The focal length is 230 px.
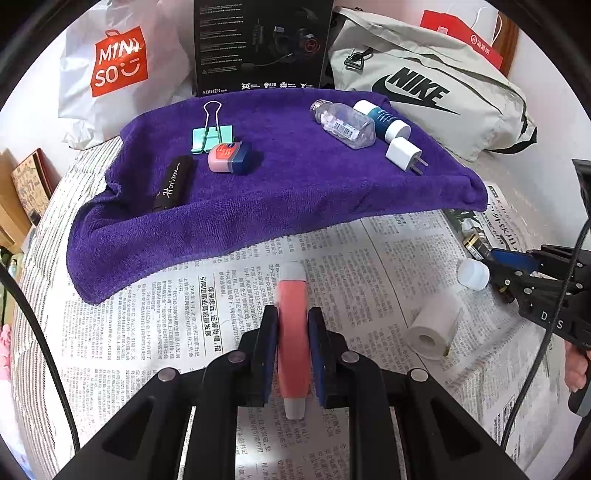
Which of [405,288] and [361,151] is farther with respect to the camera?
[361,151]

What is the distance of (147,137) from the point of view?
0.193 meters

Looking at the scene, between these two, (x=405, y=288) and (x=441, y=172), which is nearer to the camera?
(x=405, y=288)

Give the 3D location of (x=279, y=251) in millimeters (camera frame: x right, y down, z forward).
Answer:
(-9, -3, 151)

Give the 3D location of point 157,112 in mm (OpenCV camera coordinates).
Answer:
(-167, -179, 202)

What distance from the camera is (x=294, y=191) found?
129mm

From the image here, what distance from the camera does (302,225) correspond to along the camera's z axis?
15.1 cm

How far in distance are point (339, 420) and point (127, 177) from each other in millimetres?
232

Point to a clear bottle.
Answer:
[344,124]

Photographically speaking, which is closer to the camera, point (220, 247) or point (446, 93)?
point (220, 247)

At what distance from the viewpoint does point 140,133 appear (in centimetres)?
18.3

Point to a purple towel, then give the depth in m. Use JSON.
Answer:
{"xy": [296, 192], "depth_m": 0.129}

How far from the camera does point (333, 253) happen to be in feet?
0.505

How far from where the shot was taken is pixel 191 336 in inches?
4.56

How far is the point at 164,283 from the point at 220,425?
0.109m

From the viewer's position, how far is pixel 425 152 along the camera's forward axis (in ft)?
0.699

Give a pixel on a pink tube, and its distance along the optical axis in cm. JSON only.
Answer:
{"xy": [293, 332], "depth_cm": 11.4}

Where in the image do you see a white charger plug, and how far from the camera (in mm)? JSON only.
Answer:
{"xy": [405, 153], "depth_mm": 194}

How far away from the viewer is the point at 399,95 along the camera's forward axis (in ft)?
0.865

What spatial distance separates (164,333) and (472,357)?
0.676 feet

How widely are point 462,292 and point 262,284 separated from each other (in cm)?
15.6

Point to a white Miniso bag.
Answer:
(118, 63)

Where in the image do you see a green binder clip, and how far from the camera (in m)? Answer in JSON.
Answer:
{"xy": [212, 137], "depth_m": 0.192}
